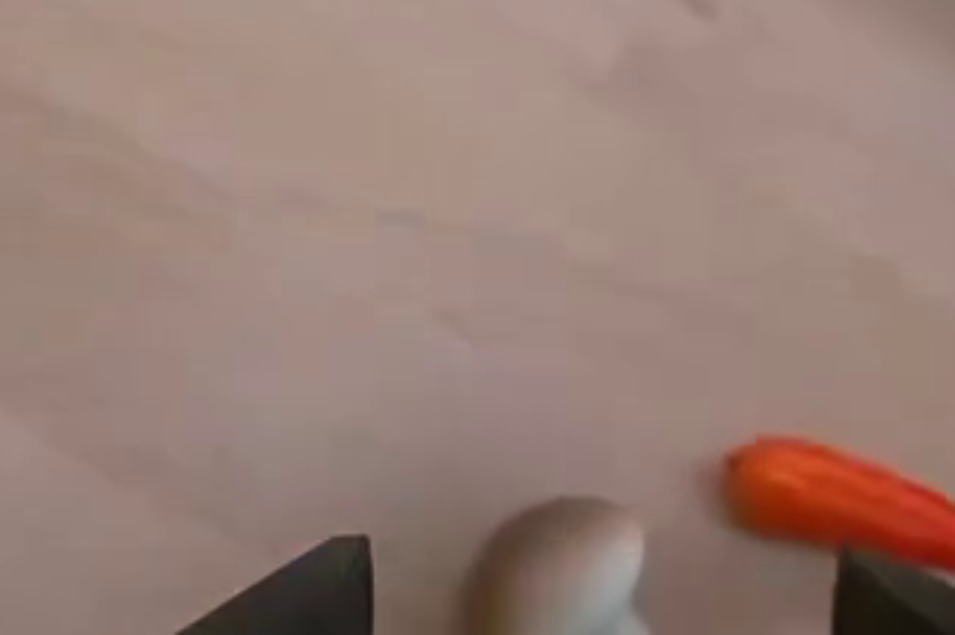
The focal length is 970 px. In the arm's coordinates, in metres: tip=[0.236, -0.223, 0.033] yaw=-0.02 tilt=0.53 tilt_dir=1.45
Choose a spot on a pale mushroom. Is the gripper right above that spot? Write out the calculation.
Pale mushroom: at (567, 597)
Going straight down, the gripper lands at: (579, 580)
Offset right in the picture ≈ -0.002 m
Offset up in the picture ≈ -0.003 m
Picture right, in the arm's axes = (cos(yaw), sin(yaw)) = (cos(-0.02), sin(-0.02)) = (1.000, -0.020)
Picture up, in the arm's axes = (-sin(yaw), cos(yaw)) = (0.020, 1.000)
Move = offset right × picture right + offset up × picture up = -0.002 × (1.000, -0.020) + (-0.003) × (0.020, 1.000) = (-0.002, -0.003) m
New position = tip + move = (0.236, -0.223) + (-0.002, -0.003) = (0.234, -0.226) m
Length of the move = √((-0.002)² + (-0.003)²) = 0.004 m
Lined up (within 0.02 m)? 0.004 < 0.02, so yes
